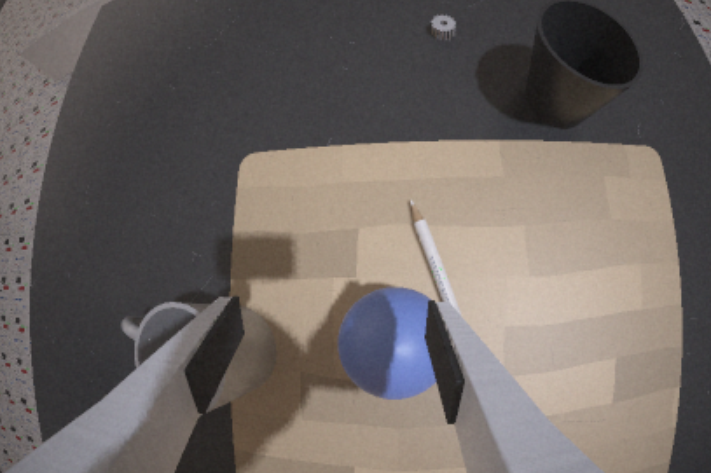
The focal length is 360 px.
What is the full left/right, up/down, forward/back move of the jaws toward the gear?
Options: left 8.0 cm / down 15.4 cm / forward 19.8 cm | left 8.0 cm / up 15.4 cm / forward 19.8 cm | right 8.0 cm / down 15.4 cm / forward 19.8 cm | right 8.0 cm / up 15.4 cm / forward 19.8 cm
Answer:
right 8.0 cm / up 15.4 cm / forward 19.8 cm
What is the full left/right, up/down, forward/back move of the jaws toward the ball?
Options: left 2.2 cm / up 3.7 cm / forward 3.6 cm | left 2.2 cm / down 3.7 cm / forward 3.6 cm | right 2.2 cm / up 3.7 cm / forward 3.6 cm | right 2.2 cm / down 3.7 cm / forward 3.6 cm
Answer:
right 2.2 cm / down 3.7 cm / forward 3.6 cm
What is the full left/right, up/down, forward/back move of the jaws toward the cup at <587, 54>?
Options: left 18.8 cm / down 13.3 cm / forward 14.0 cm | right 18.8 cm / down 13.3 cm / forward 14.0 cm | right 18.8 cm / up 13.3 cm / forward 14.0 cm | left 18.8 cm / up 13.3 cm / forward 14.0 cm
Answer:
right 18.8 cm / up 13.3 cm / forward 14.0 cm
